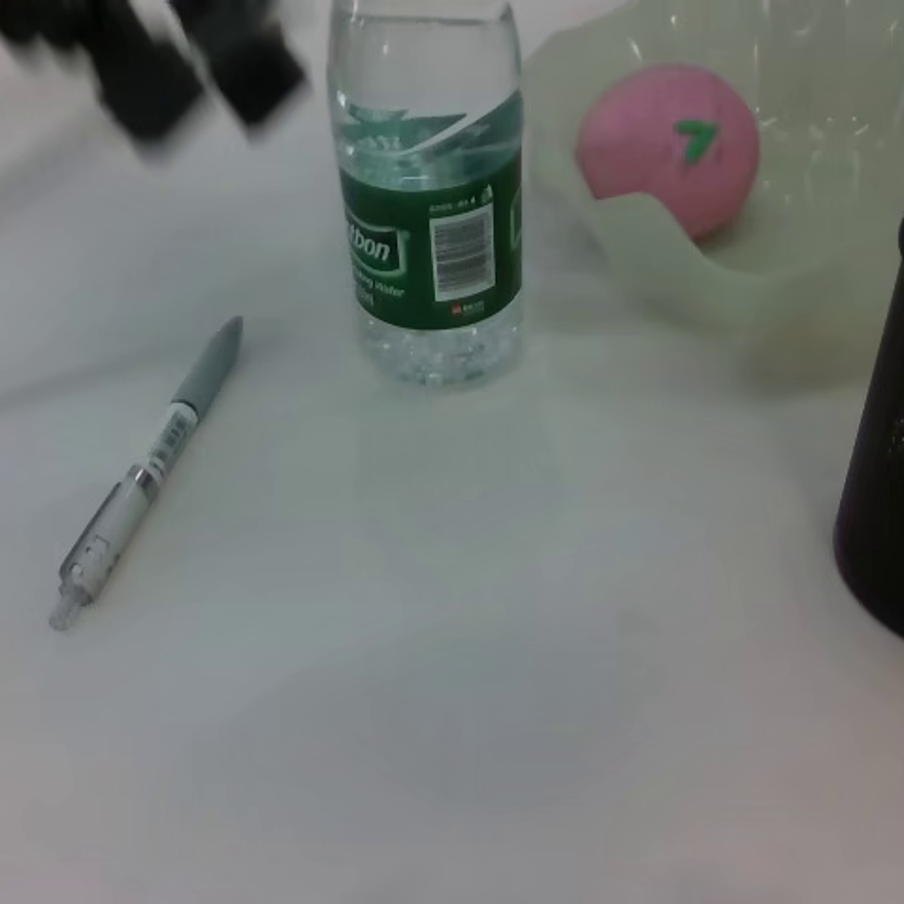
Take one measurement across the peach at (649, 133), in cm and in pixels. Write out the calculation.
True span ≈ 6.5 cm
Edges: (591, 109), (754, 178)
Span in pixels = sqrt((754 - 591)^2 + (178 - 109)^2) = 177 px
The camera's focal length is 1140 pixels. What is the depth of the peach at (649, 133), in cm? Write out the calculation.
Depth = focal length * true span / span in pixels = 1140 * 6.5 / 177 = 41.9 cm
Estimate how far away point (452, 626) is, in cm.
33.1
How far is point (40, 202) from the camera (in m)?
0.536
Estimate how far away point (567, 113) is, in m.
0.451
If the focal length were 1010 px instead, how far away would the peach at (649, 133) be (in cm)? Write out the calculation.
Depth = focal length * true span / span in pixels = 1010 * 6.5 / 177 = 37.1 cm
